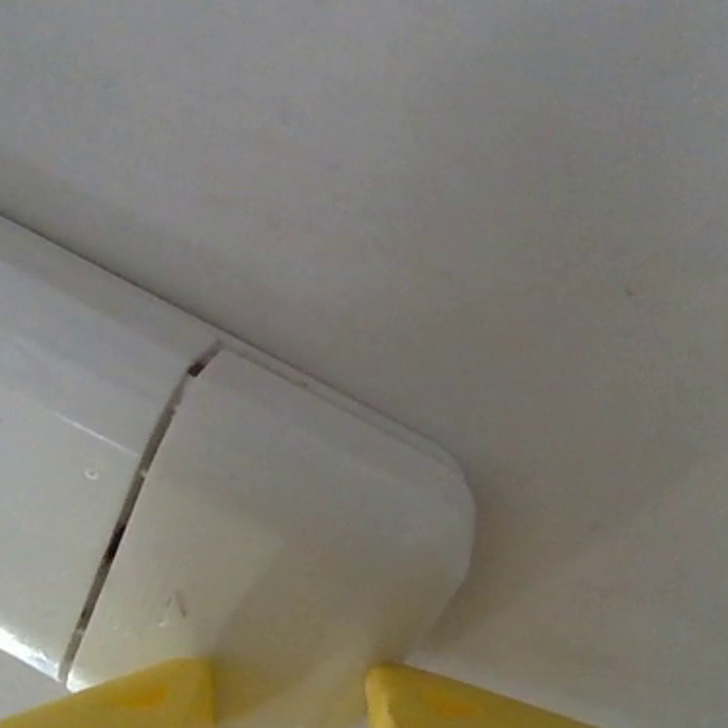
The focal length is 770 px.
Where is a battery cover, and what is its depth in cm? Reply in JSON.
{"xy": [290, 521], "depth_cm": 8.3}
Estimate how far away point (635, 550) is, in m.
0.088
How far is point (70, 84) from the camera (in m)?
0.088
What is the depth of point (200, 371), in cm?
8.1
